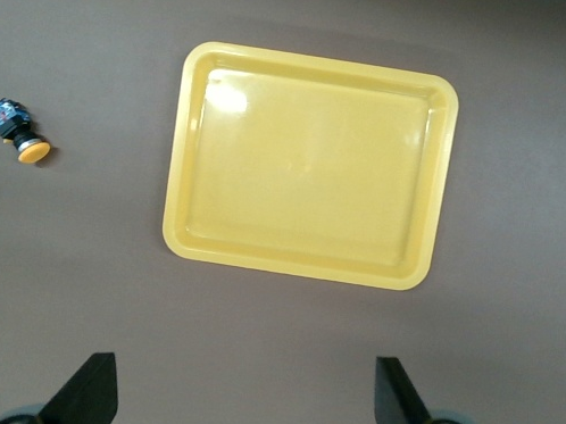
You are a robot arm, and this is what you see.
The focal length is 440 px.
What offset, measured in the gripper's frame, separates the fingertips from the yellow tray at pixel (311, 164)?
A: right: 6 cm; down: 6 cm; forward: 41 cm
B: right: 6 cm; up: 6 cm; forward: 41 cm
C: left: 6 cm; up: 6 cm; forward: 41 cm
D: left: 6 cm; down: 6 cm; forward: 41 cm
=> B
